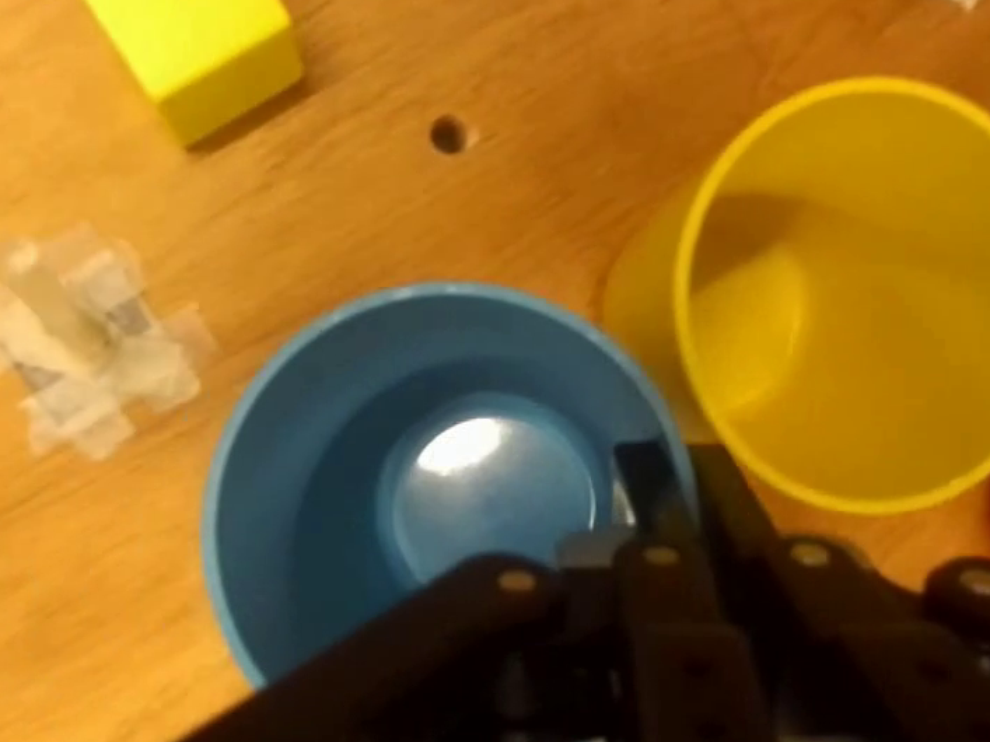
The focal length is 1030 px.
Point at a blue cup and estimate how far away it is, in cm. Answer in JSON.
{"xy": [438, 410], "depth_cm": 21.5}
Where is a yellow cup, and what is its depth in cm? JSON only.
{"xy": [843, 287], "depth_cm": 25.0}
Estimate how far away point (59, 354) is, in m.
0.239
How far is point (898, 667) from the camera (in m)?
0.098
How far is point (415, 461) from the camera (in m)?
0.218
